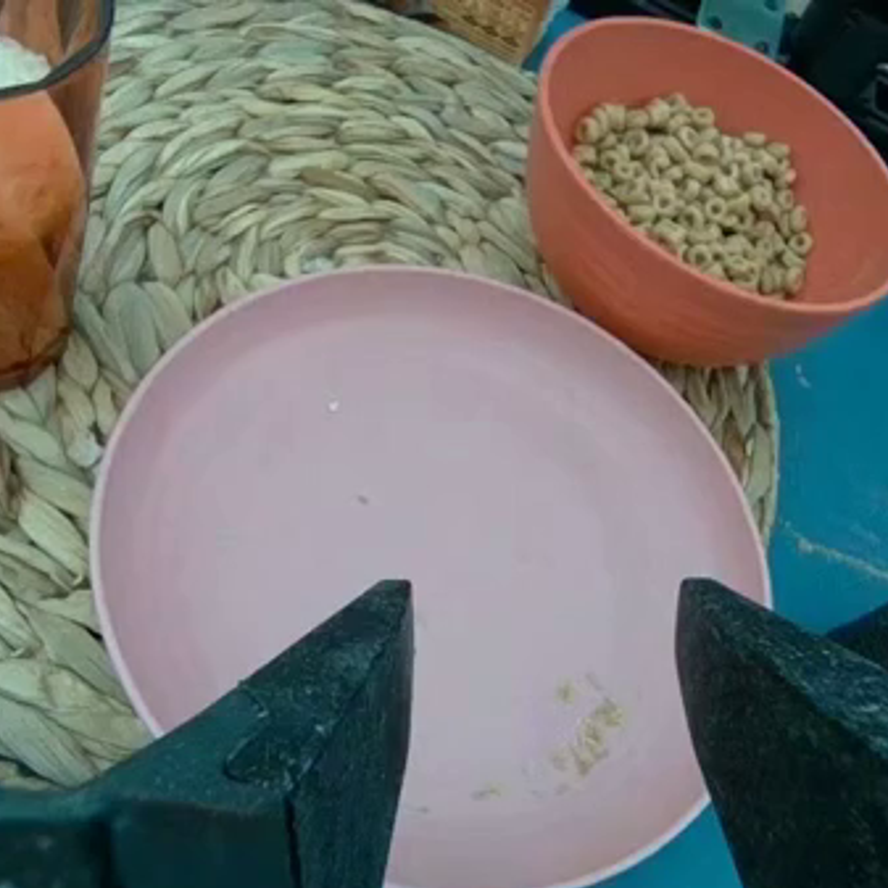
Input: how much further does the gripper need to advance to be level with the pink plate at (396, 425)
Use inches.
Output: 7.1
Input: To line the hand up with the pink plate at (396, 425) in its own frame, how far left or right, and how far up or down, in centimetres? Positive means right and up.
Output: (-3.7, -2.5)
